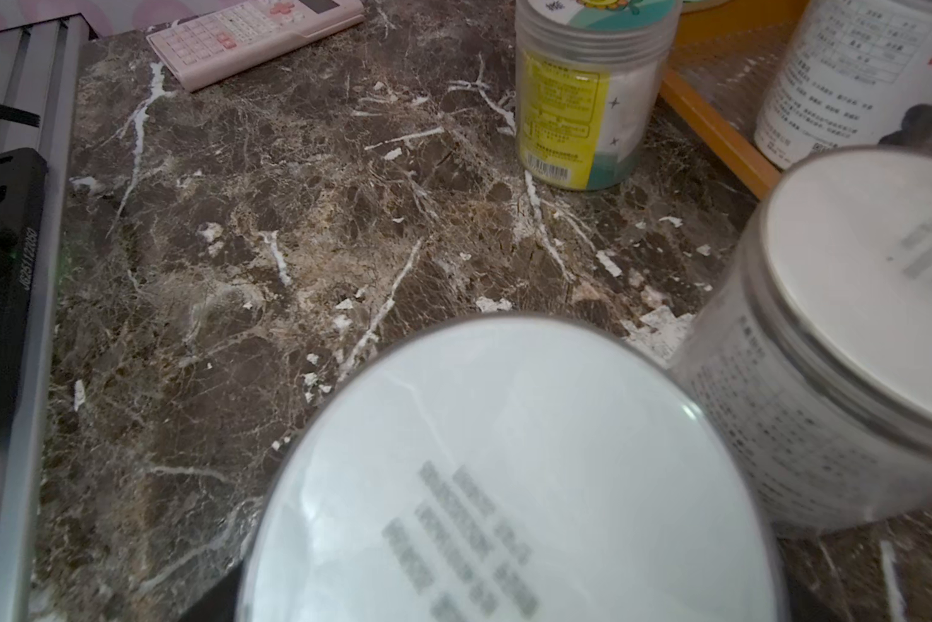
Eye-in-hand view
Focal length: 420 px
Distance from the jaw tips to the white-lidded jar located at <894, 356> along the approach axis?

I'd say 1.4 cm.

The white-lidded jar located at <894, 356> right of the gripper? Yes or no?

yes

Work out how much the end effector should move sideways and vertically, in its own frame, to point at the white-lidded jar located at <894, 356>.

The gripper should go 8.3 cm to the right and 3.8 cm up.

